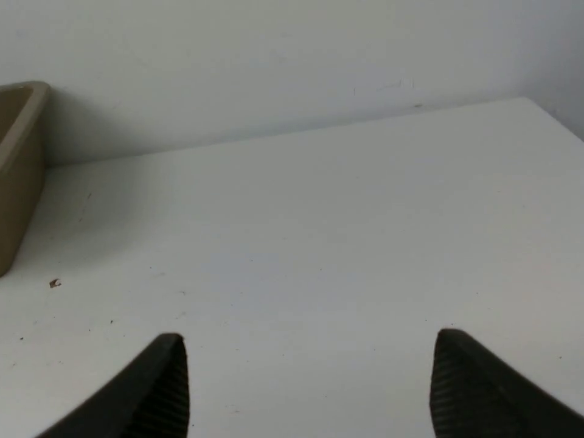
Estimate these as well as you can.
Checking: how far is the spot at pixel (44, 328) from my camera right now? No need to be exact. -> 38 cm.
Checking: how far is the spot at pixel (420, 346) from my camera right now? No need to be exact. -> 32 cm.
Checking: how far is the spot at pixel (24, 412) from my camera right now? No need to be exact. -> 32 cm.
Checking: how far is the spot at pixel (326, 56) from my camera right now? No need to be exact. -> 55 cm.
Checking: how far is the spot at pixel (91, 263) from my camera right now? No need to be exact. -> 44 cm.
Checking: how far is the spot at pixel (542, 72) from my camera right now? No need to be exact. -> 59 cm.
